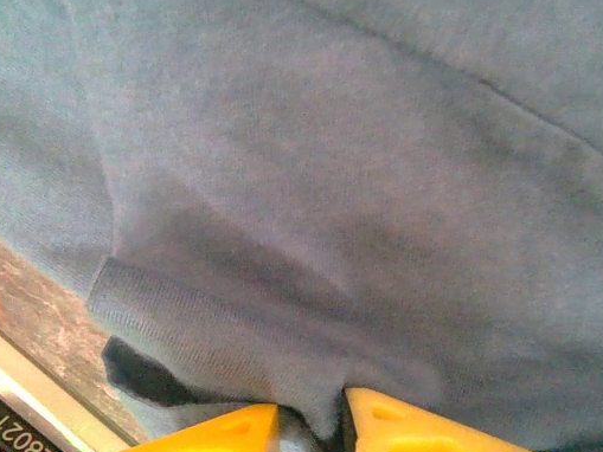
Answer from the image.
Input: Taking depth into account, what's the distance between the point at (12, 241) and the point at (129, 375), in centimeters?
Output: 3.9 centimeters
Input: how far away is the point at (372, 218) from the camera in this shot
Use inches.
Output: 3.3 inches
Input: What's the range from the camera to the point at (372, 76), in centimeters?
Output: 7.6 centimeters
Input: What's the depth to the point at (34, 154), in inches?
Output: 3.8 inches
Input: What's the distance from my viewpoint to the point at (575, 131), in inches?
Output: 2.9 inches
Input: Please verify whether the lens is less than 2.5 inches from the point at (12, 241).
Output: No
